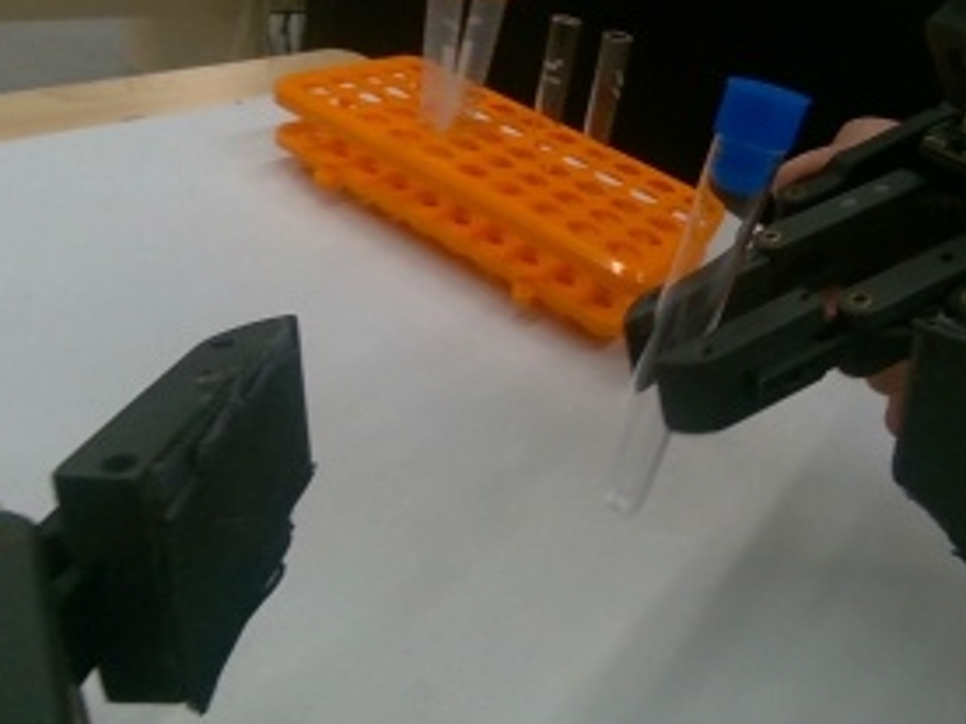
how big is the blue cap lengthwise
Use cm. A rough figure will do. Just the number.
=> 2
How far does the blue cap lie from the point of view of this shot? Use cm. A rough figure will do. Just the number.
=> 15
